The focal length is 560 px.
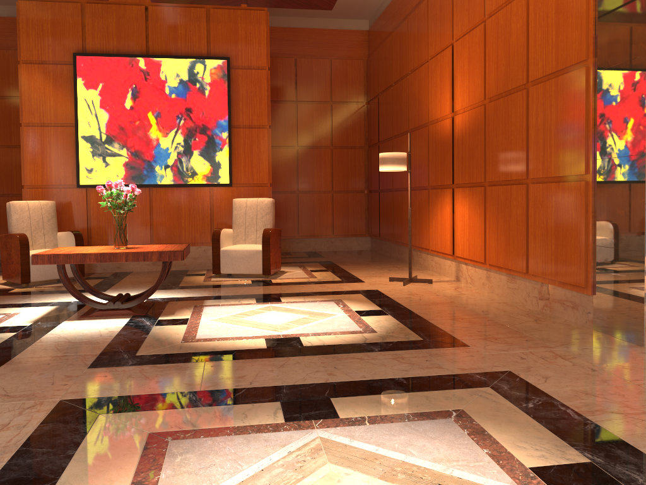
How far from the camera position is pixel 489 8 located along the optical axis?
532 cm

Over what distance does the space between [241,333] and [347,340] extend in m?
0.78

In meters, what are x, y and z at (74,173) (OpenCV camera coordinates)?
(-3.25, -0.60, 7.32)

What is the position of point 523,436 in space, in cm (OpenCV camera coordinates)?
(79, 85, 220)

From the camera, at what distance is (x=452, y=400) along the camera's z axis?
8.53ft

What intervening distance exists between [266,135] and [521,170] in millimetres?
3895

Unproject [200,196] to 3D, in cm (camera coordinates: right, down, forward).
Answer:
(-167, -32, 759)

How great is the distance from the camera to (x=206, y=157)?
24.7 ft

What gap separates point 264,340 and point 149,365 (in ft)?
2.69

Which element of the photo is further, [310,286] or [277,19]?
[277,19]

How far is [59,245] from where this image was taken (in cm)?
688

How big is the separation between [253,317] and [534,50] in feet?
10.3

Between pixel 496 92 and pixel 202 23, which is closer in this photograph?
pixel 496 92

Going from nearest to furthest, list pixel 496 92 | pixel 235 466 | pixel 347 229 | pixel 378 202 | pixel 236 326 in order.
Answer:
pixel 235 466 < pixel 236 326 < pixel 496 92 < pixel 378 202 < pixel 347 229

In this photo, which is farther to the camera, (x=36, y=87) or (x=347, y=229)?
(x=347, y=229)

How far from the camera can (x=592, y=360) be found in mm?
3191

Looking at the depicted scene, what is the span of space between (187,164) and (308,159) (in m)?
2.99

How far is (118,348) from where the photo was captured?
11.8 ft

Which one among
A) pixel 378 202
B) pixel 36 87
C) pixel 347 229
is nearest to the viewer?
pixel 36 87

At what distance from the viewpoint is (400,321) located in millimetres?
4285

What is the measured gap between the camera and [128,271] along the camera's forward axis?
7501 mm

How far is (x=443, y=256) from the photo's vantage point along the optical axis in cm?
667

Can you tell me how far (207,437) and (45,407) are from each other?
2.92ft
